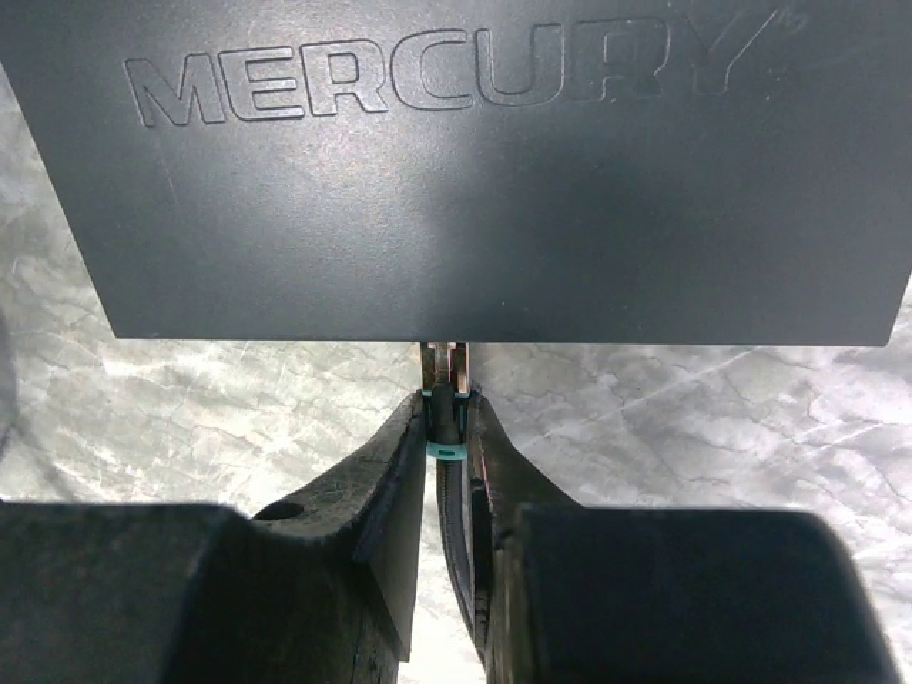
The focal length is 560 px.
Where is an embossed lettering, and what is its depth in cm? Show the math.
Location: (245, 89)
Edge pixels: (226, 88), (296, 81)
Apparent size = sqrt((296 - 226)^2 + (88 - 81)^2) = 70 px
Physical size ≈ 1.3 cm
Distance from the camera = focal length * physical size / apparent size = 560 * 1.3 / 70 = 10.4 cm
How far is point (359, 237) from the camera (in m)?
0.111
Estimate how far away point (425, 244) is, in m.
0.110
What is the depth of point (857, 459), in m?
0.142
